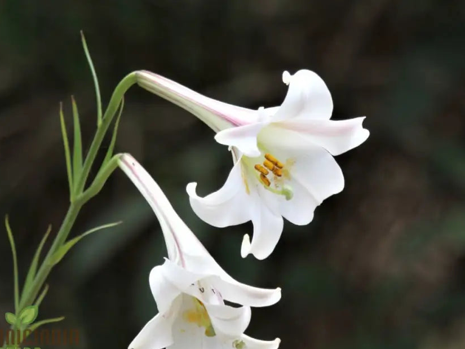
the yellow anther cluster at (268,168) physical width ... 1.7 centimetres.
camera-to-lily trumpet tube at (270,155) distance ... 63.3 centimetres.
the lily trumpet tube at (270,155) physical width ... 11.1 centimetres.
